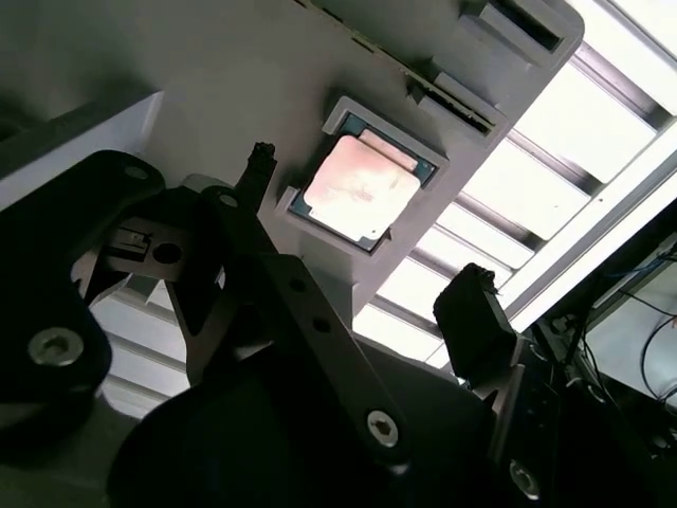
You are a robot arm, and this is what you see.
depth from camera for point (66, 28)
17.1 cm or so.
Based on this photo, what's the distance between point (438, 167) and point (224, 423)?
They're about 15.4 cm apart.
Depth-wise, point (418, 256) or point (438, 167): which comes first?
Point (438, 167) is closer to the camera.
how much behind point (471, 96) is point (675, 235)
74.5 cm.
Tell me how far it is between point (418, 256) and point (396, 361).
Roughly 15.4 cm.
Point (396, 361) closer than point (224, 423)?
No.
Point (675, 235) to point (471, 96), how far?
approx 101.4 cm
